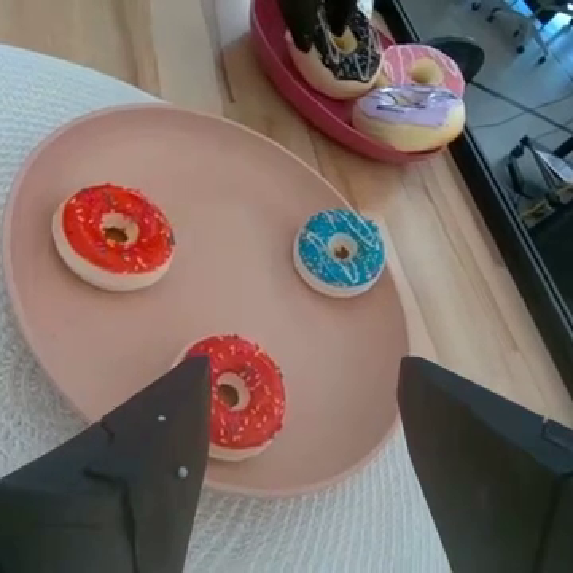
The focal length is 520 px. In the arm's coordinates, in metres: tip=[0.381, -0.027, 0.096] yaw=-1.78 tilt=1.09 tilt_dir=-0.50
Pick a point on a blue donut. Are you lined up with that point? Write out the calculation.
Blue donut: at (339, 252)
Where the gripper would land if it went straight down: (150, 503)
Offset right in the picture ≈ 0.076 m
Offset up in the picture ≈ 0.131 m
Picture right, in the arm's axes = (cos(yaw), sin(yaw)) = (cos(-1.78), sin(-1.78)) = (-0.208, -0.978)
Picture up, in the arm's axes = (-sin(yaw), cos(yaw)) = (0.978, -0.208)
Move = offset right · picture right + offset up · picture up = 0.076 · (-0.208, -0.978) + 0.131 · (0.978, -0.208) = (0.112, -0.102) m
Goal = tip + move = (0.381, -0.027) + (0.112, -0.102) = (0.493, -0.129) m
Distance to move = √(0.112² + (-0.102)²) = 0.151 m
Lined up (within 0.02 m)? 0.151 ≥ 0.02, so no
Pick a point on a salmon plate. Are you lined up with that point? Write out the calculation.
Salmon plate: at (45, 159)
Where the gripper would land if it went straight down: (150, 503)
Offset right in the picture ≈ -0.071 m
Offset up in the picture ≈ 0.116 m
Picture right, in the arm's axes = (cos(yaw), sin(yaw)) = (cos(-1.78), sin(-1.78)) = (-0.208, -0.978)
Picture up, in the arm's axes = (-sin(yaw), cos(yaw)) = (0.978, -0.208)
Move = offset right · picture right + offset up · picture up = -0.071 · (-0.208, -0.978) + 0.116 · (0.978, -0.208) = (0.128, 0.045) m
Goal = tip + move = (0.381, -0.027) + (0.128, 0.045) = (0.509, 0.018) m
Distance to move = √(0.128² + 0.045²) = 0.136 m
Lined up (within 0.02 m)? 0.136 ≥ 0.02, so no
